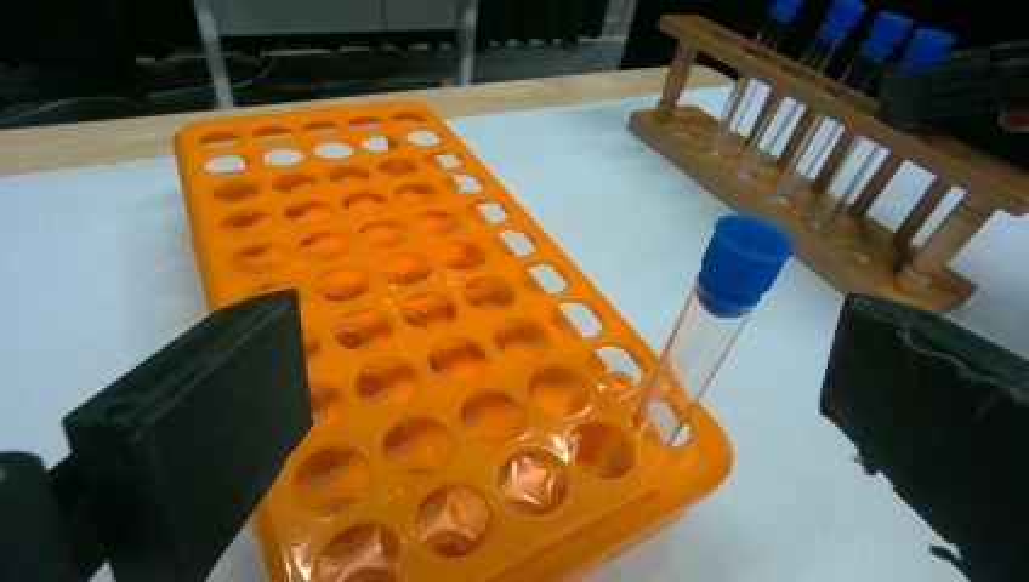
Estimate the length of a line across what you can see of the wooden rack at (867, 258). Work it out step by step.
True span ≈ 21.4 cm
Edges: (660, 100), (962, 244)
Apparent span = √((962 - 660)² + (244 - 100)²) = 335 px
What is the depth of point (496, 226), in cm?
21.6
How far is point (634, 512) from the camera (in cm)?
13.5
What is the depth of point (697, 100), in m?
0.49
